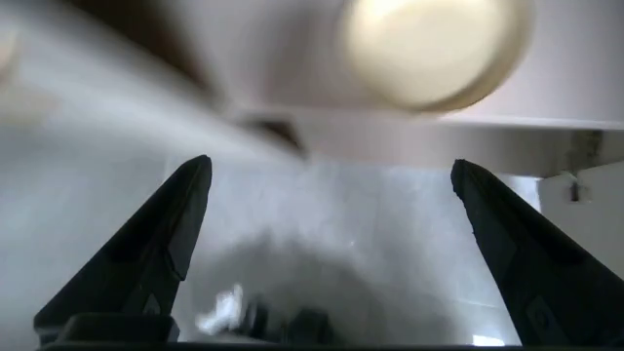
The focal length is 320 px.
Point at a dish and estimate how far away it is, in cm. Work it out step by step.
Location: (430, 49)
Endpoints: (344, 56), (521, 56)
Size in the image = 521 − 344 = 177 px
True size ≈ 14.4 cm
Depth = focal length × true size ÷ size in the image = 320 × 14.4 ÷ 177 = 26.0 cm
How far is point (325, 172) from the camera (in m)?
0.716
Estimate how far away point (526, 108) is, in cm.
24.8
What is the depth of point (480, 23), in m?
0.265
